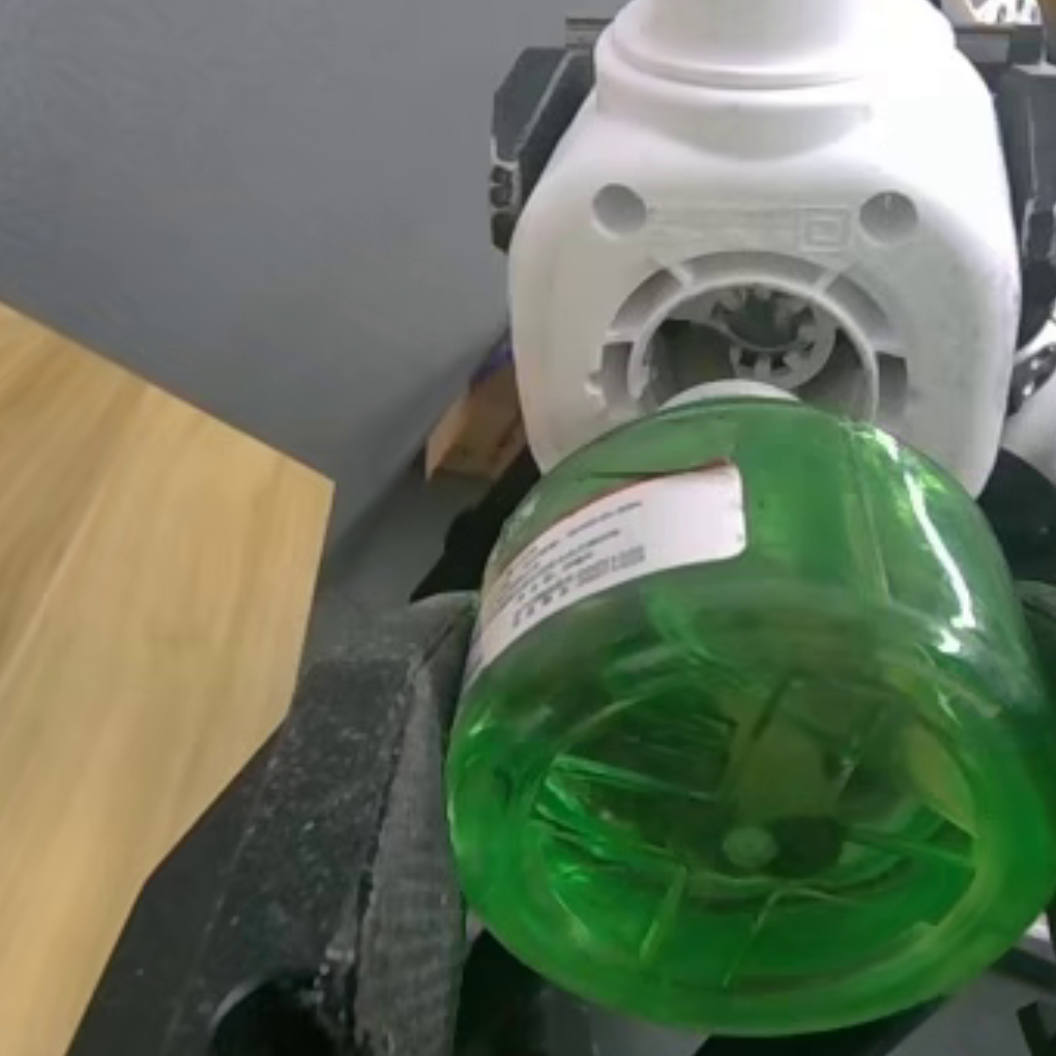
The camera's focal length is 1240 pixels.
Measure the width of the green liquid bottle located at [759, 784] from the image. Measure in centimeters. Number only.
4.0

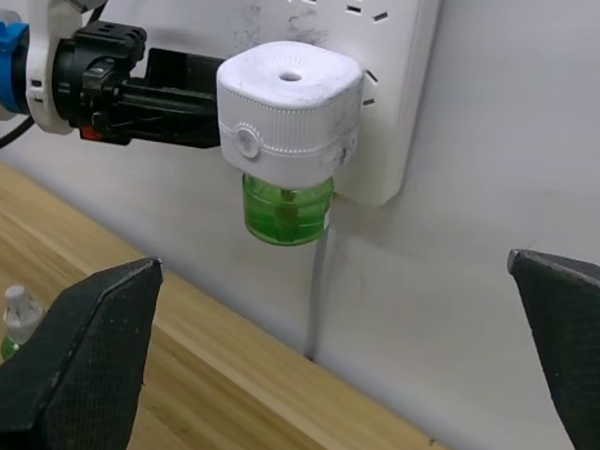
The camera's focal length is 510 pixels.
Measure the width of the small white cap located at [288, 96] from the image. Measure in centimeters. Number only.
5.9

